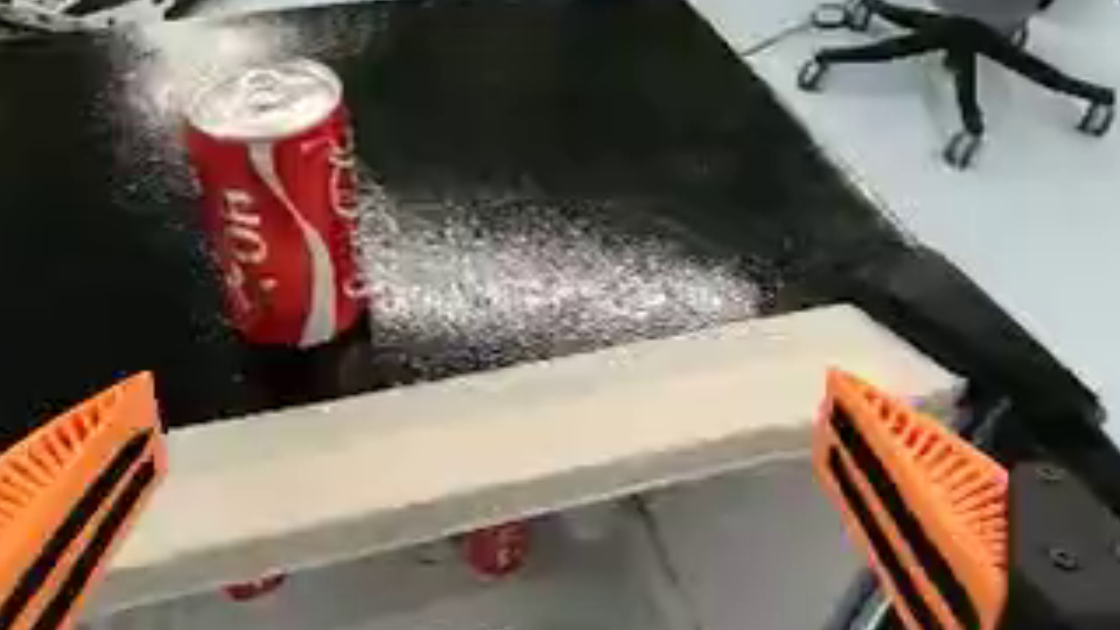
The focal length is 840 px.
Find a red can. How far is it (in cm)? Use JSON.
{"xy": [264, 131], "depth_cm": 27.7}
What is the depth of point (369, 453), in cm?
30.0
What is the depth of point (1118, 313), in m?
1.444
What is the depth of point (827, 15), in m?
2.307
